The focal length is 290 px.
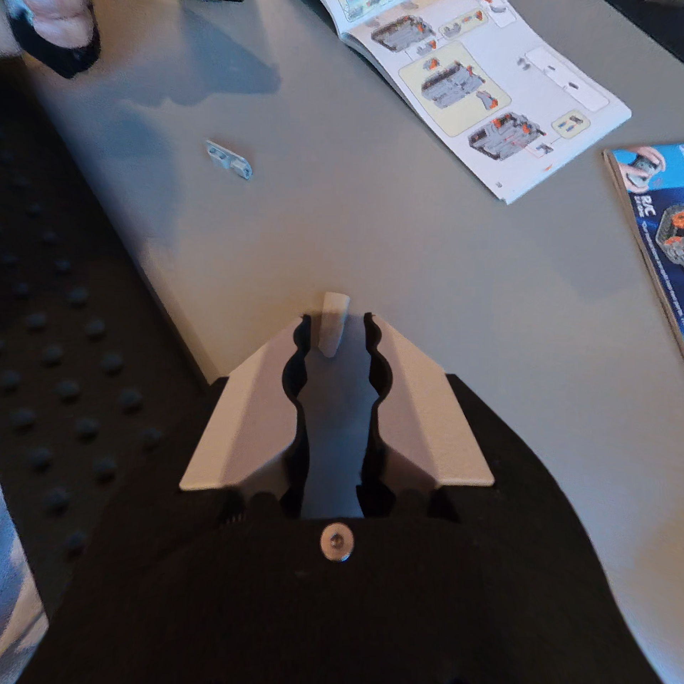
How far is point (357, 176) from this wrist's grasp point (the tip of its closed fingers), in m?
0.11

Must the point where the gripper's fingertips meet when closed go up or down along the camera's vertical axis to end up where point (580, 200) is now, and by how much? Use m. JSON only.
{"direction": "up", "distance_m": 0.080}

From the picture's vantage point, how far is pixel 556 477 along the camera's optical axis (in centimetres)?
15.0

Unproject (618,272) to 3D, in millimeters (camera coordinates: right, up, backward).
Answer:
(171, 43, -177)

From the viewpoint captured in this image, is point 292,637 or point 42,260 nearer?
point 292,637

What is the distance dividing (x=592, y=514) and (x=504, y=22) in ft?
1.13

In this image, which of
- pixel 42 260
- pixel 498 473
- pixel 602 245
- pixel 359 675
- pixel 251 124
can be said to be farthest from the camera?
pixel 251 124

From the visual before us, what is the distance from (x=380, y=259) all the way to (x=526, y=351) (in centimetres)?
10.2

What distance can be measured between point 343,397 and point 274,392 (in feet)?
0.26

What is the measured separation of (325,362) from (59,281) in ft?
0.49

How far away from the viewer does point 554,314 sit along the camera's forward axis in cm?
17.1

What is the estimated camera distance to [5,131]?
7.00 inches

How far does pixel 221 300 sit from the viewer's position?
17.5 cm

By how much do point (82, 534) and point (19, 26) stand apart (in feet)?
0.90

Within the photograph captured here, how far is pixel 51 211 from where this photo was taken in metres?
0.17

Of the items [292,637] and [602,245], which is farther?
[602,245]

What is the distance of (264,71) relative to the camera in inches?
8.57

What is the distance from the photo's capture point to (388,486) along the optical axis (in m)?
0.07

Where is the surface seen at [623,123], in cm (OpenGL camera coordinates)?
(20.2, 15.7, -20.5)

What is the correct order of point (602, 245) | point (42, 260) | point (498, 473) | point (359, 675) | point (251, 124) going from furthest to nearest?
point (251, 124), point (602, 245), point (42, 260), point (498, 473), point (359, 675)

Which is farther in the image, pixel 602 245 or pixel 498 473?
pixel 602 245

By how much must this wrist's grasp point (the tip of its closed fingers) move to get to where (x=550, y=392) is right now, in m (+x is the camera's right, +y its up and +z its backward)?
(0.118, -0.041, -0.007)

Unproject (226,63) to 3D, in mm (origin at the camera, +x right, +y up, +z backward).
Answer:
(-89, 214, -220)

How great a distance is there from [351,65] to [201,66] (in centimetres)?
11.5

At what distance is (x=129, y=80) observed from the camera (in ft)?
0.71

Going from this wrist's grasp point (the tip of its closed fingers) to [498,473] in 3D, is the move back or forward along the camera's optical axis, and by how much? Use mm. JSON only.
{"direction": "back", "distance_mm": 88}

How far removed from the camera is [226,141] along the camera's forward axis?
20.3 cm
